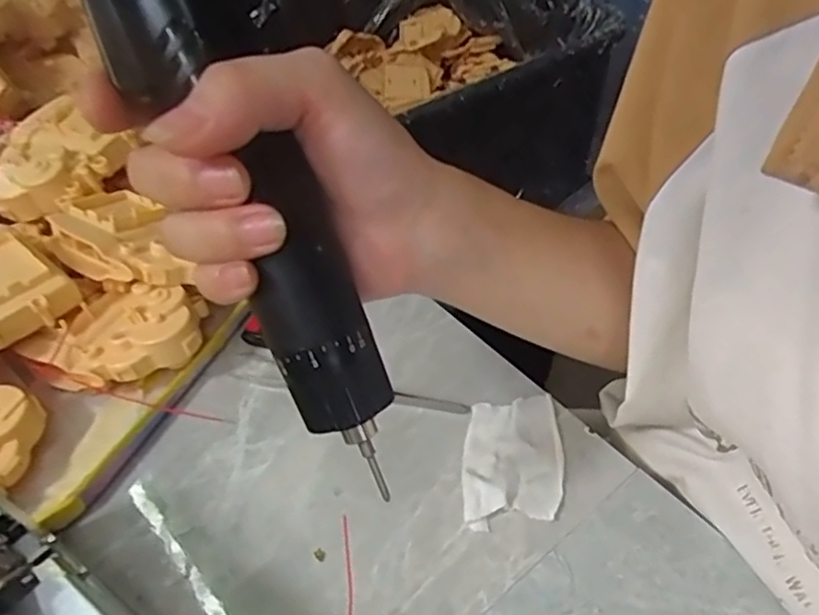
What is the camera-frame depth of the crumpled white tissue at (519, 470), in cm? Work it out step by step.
Opposite edges: (486, 403), (486, 531)
True size across the line of sight ≈ 6.6 cm
Size in pixels = 531 - 403 = 128 px
Focal length ≈ 650 px
Depth = focal length × true size / size in pixels = 650 × 6.6 / 128 = 33.5 cm
